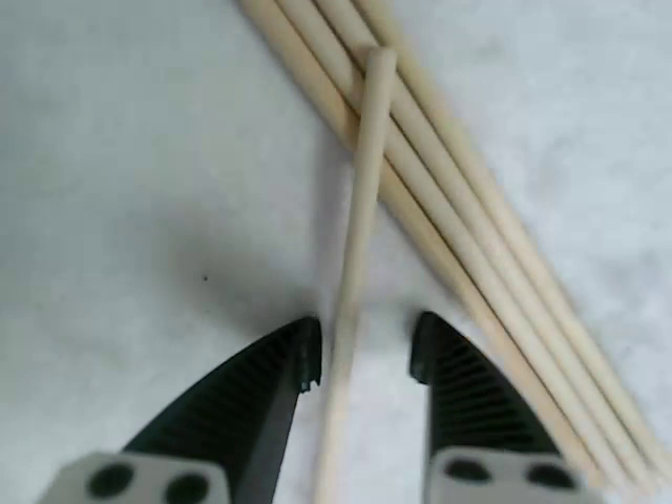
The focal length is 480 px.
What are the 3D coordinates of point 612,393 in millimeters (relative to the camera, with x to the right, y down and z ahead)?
(97, 51, 165)

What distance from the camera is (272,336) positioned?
0.391ft

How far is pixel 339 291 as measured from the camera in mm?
139

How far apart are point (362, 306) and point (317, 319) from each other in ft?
0.052

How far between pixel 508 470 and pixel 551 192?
94mm

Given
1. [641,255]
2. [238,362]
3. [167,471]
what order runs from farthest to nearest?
[641,255] → [238,362] → [167,471]

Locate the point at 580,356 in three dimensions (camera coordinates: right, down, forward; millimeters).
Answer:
(83, 37, 160)

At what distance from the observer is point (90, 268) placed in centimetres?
13.2

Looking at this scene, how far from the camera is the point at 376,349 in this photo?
0.151m

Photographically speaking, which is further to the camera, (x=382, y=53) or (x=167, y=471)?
(x=382, y=53)

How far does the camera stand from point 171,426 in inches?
3.46

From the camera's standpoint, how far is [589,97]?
13.8 cm

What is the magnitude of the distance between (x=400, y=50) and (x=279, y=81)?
1.27 inches

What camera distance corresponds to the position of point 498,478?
7.4 centimetres

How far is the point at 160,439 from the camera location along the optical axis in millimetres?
84

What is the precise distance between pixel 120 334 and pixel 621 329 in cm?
16.0

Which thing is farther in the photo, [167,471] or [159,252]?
[159,252]

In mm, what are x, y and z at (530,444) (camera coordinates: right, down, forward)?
(35, 34, 83)

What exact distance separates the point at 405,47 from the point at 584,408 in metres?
0.134

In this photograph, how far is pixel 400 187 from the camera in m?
0.134

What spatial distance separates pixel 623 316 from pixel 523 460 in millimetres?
106

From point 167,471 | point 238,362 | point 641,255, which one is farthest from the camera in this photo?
point 641,255
